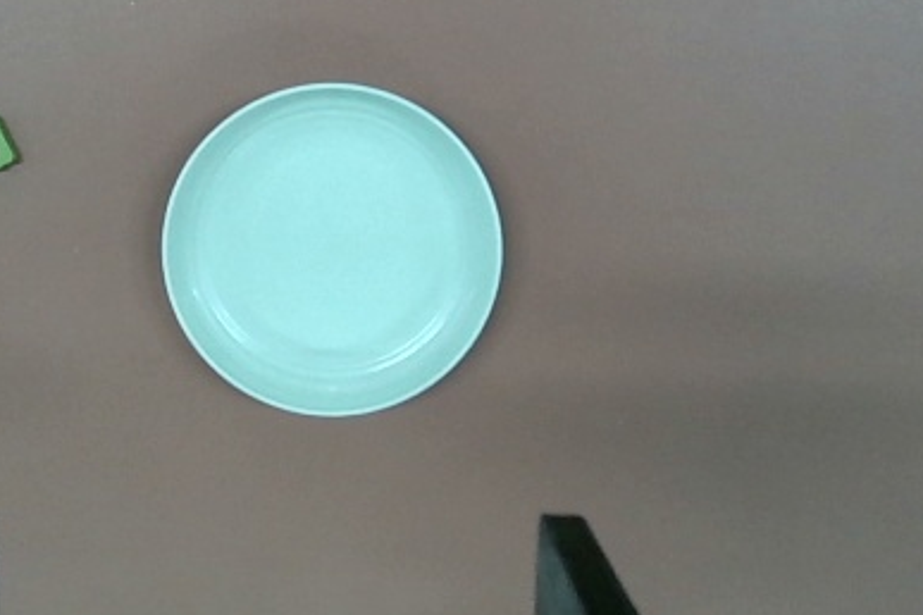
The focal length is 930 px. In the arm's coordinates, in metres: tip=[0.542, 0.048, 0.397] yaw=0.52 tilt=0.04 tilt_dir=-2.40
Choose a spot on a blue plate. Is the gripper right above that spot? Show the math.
Blue plate: at (332, 249)
Where the gripper would land: (339, 215)
Gap right in the image ≈ -0.005 m
Gap up in the image ≈ -0.020 m
Image right, in the arm's axes = (cos(yaw), sin(yaw)) = (cos(0.52), sin(0.52)) = (0.868, 0.497)
Image up, in the arm's axes = (-sin(yaw), cos(yaw)) = (-0.497, 0.868)
Move = gap right · image right + gap up · image up = -0.005 · (0.868, 0.497) + (-0.020) · (-0.497, 0.868) = (0.006, -0.020) m
New position = tip + move = (0.542, 0.048) + (0.006, -0.020) = (0.548, 0.028) m
Distance to move = √(0.006² + (-0.020)²) = 0.021 m
Lined up (within 0.02 m)? 0.021 ≥ 0.02, so no
